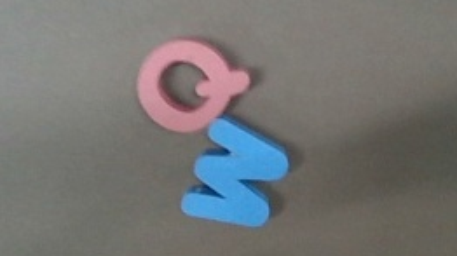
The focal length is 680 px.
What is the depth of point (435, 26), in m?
0.234
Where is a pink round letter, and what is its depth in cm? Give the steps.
Location: (224, 80)
Endpoints: (151, 118), (219, 50)
Size in pixels = sqrt((219 - 151)**2 + (118 - 50)**2) = 96 px
Actual size ~ 3.4 cm
Distance from the camera = focal length * actual size / size in pixels = 680 * 3.4 / 96 = 24.1 cm
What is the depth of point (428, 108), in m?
0.241
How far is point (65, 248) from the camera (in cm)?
25.9
